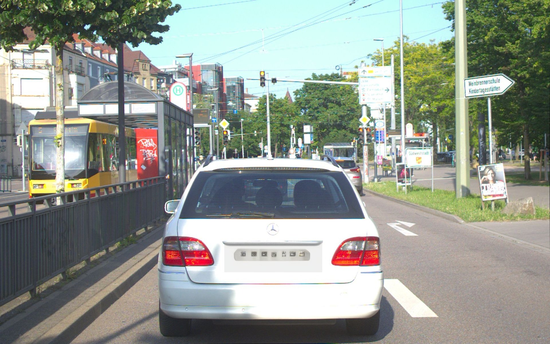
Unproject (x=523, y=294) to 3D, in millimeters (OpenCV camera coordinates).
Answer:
(2715, 1361, 10651)

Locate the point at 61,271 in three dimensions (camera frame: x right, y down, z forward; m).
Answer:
(-2.24, 1.09, 10.38)

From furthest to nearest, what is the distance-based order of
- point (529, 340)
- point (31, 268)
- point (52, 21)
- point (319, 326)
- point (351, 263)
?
1. point (52, 21)
2. point (31, 268)
3. point (529, 340)
4. point (351, 263)
5. point (319, 326)

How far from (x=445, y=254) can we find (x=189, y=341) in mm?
8362

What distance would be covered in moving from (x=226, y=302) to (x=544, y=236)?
41.3 feet

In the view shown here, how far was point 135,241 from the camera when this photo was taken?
50.8 feet

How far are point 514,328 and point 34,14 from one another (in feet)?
24.2

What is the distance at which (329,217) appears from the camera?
7485 mm

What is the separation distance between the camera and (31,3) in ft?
39.9

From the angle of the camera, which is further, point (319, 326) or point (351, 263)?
point (351, 263)

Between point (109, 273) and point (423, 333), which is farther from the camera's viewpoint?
point (109, 273)

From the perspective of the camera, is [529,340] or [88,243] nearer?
[529,340]

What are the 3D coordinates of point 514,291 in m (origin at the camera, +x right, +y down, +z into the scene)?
(2.70, 1.36, 10.99)

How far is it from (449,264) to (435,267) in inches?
22.9

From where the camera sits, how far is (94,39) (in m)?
12.8

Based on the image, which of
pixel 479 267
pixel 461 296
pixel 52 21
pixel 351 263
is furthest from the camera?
pixel 479 267

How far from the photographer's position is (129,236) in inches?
593

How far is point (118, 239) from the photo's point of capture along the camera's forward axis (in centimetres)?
1408

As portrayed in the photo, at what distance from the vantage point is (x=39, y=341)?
23.9ft

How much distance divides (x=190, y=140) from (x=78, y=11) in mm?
13067

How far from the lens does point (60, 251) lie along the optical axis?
1038 centimetres

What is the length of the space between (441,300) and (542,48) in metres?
24.9

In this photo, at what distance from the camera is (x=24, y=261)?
8.85 meters
